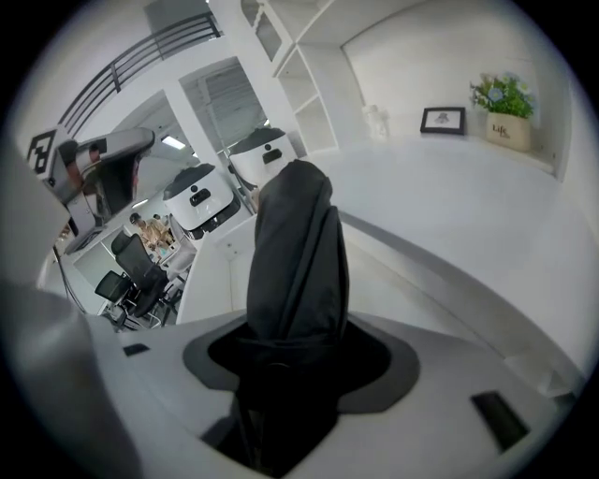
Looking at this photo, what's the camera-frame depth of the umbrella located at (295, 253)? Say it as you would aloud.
Eight centimetres
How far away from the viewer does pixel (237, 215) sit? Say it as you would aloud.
One hundred fifteen centimetres
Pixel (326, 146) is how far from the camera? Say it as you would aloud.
Sixty-seven centimetres
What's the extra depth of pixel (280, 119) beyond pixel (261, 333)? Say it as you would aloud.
One hundred thirteen centimetres
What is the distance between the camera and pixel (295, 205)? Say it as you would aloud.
Nine centimetres
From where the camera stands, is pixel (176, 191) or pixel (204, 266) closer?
Pixel (204, 266)
